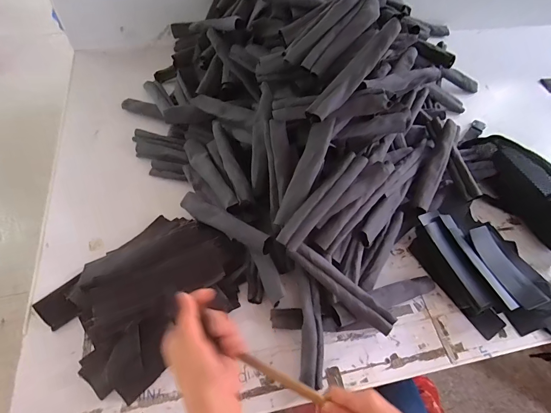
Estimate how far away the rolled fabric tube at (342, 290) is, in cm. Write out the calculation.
Edges: (297, 248), (390, 330)
Actual size ≈ 18.9 cm
Size in pixels = √((390 - 297)² + (330 - 248)²) = 124 px
Focal length ≈ 330 px
Depth = focal length · actual size / size in pixels = 330 · 18.9 / 124 = 50.3 cm
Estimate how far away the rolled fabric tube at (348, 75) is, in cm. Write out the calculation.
Edges: (400, 23), (314, 118)
Actual size ≈ 18.4 cm
Size in pixels = √((400 - 314)² + (118 - 23)²) = 128 px
Depth = focal length · actual size / size in pixels = 330 · 18.4 / 128 = 47.4 cm
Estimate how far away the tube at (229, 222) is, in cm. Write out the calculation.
Edges: (182, 199), (264, 245)
Actual size ≈ 15.6 cm
Size in pixels = √((264 - 182)² + (245 - 199)²) = 94 px
Depth = focal length · actual size / size in pixels = 330 · 15.6 / 94 = 54.8 cm
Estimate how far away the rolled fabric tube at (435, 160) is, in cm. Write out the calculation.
Edges: (454, 122), (414, 207)
Actual size ≈ 17.4 cm
Size in pixels = √((454 - 414)² + (207 - 122)²) = 94 px
Depth = focal length · actual size / size in pixels = 330 · 17.4 / 94 = 61.1 cm
